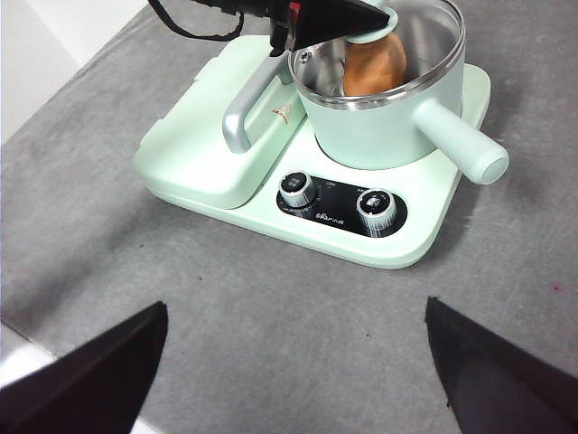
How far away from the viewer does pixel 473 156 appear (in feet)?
0.97

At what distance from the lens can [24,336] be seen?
0.48 meters

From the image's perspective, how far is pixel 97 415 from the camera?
0.09 metres

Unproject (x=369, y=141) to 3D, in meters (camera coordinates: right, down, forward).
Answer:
(0.066, -0.067, 0.365)

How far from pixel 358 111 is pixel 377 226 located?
0.325 feet

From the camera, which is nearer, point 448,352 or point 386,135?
point 448,352

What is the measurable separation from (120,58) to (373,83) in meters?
0.66

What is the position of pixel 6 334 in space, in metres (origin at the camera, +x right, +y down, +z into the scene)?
(-0.349, 0.144, 0.491)

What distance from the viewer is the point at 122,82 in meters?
0.77

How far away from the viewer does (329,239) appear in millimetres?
371

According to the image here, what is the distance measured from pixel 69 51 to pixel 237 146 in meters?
1.28

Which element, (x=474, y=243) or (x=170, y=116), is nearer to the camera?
(x=474, y=243)

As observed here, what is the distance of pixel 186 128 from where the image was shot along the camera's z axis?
1.550ft

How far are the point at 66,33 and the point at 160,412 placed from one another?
1.35m

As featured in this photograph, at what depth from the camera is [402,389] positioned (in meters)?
0.33

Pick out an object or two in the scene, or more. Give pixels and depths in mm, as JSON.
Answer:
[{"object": "potato", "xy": [374, 64], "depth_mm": 364}]

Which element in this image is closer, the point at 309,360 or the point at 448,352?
the point at 448,352

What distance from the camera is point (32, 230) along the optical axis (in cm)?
59.3
